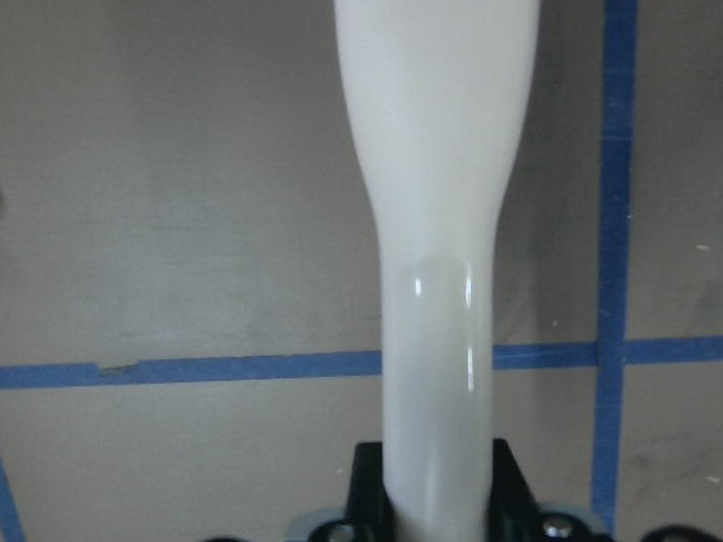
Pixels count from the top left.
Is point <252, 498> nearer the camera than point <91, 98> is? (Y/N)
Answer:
N
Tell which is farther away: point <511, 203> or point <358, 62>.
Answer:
point <511, 203>
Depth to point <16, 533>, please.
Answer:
27.1 centimeters
